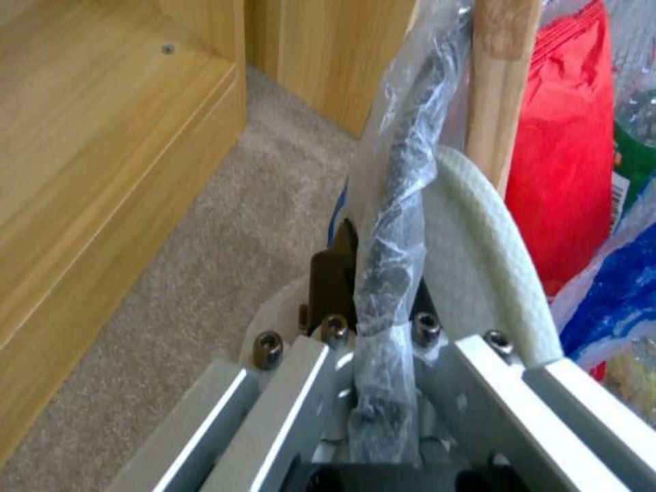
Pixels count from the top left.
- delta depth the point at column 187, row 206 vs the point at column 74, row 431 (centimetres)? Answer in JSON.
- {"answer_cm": 10.0}
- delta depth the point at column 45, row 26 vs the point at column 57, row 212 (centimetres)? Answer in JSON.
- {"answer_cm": 7.2}
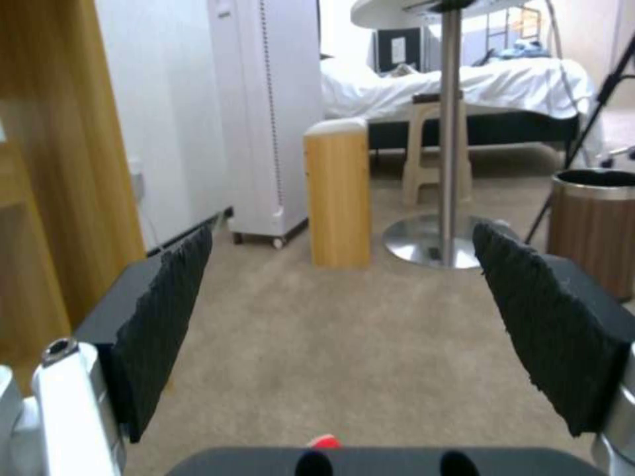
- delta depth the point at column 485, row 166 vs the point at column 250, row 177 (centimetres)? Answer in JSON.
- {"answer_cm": 95.6}
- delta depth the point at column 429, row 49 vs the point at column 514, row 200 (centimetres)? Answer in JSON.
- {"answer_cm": 288.2}
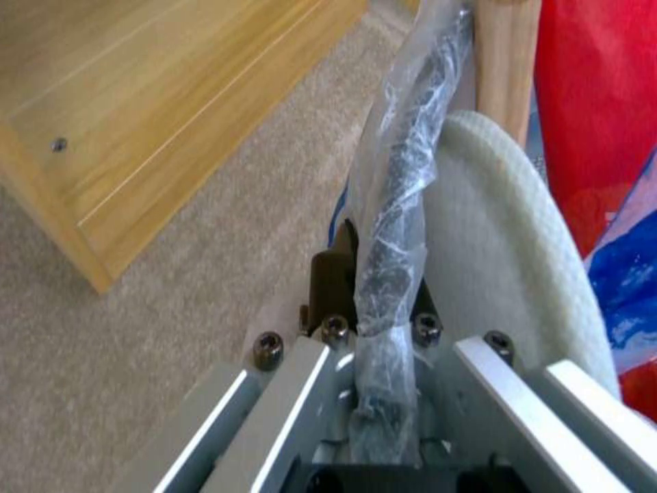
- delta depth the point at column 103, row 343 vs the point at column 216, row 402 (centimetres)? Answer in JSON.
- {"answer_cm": 26.8}
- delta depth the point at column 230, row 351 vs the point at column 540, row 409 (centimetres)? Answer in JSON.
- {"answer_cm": 29.5}
